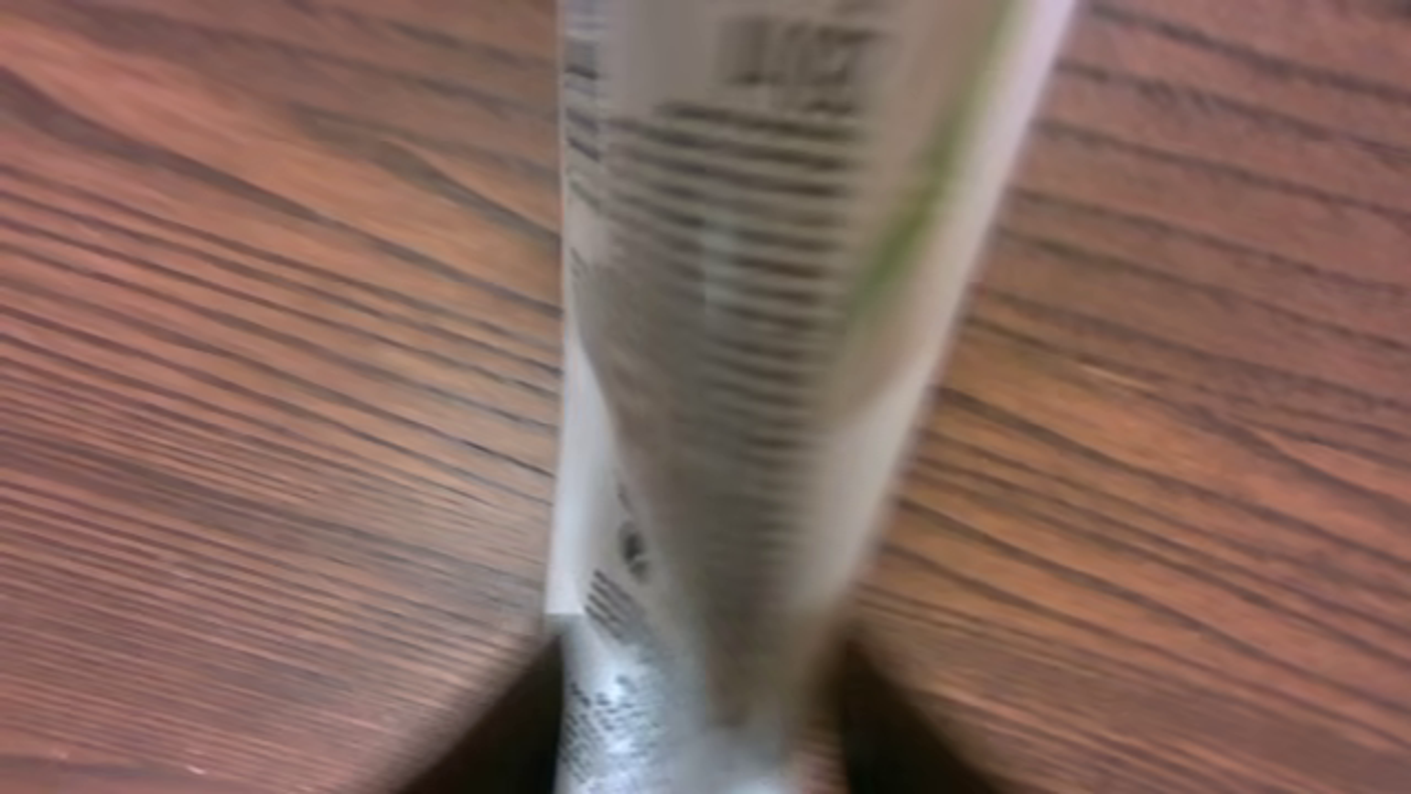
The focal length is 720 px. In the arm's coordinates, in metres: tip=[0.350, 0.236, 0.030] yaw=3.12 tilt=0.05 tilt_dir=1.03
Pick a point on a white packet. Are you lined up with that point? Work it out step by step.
White packet: at (796, 129)
Where the gripper would land: (704, 505)
Gap right in the picture: about 0.012 m
Gap up in the picture: about 0.062 m
Picture right, in the arm's axes = (cos(yaw), sin(yaw)) = (cos(3.12), sin(3.12)) = (-1.000, 0.022)
Picture up, in the arm's axes = (-sin(yaw), cos(yaw)) = (-0.022, -1.000)
Move = gap right * picture right + gap up * picture up = 0.012 * (-1.000, 0.022) + 0.062 * (-0.022, -1.000) = (-0.013, -0.062) m
New position = tip + move = (0.350, 0.236) + (-0.013, -0.062) = (0.337, 0.174) m
Distance to move = sqrt((-0.013)^2 + (-0.062)^2) = 0.063 m
Lined up (within 0.02 m)? 0.063 >= 0.02, so no
